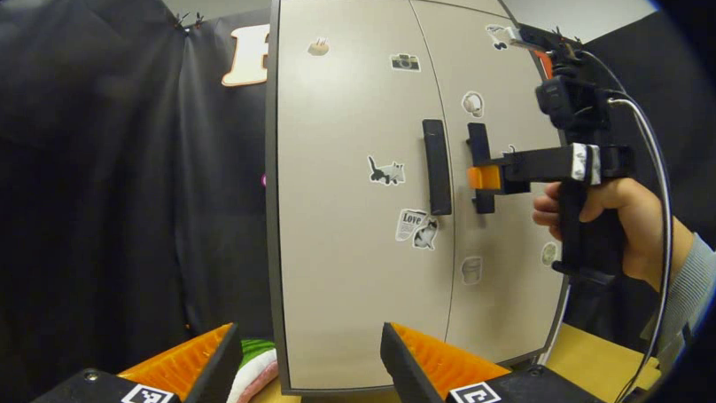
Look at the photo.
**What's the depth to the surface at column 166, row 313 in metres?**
Looks like 0.614 metres.

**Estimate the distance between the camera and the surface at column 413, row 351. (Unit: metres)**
That's 0.115 metres.

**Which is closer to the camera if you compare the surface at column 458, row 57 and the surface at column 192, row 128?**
It's the surface at column 458, row 57.

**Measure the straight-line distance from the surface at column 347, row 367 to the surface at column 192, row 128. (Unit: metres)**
Roughly 0.829 metres.

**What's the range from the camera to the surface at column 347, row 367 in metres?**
0.385 metres or so.

